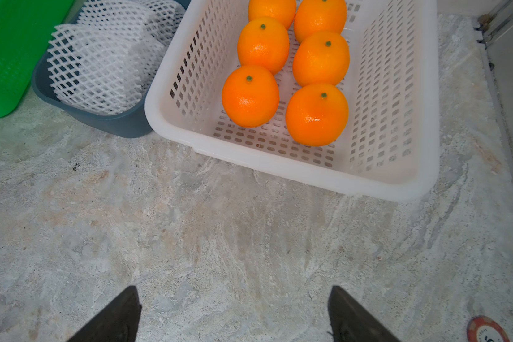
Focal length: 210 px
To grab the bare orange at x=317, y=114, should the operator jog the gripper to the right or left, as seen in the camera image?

Right

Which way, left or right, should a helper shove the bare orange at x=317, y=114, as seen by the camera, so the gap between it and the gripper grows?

Right

